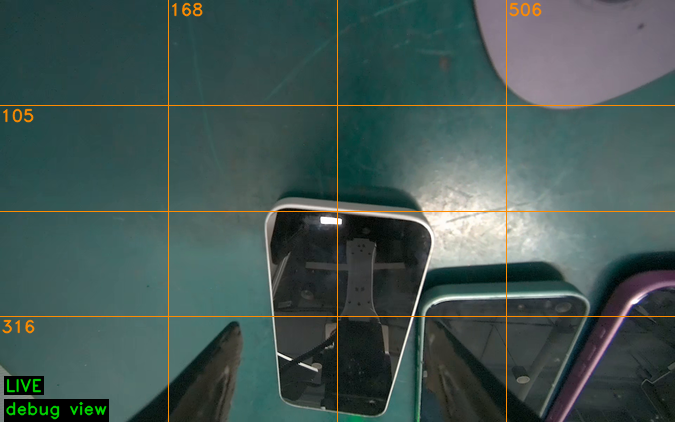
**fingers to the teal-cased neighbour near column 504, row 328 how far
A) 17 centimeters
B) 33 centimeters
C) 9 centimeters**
C) 9 centimeters

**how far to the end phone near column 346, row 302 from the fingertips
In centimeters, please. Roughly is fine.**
3 centimeters

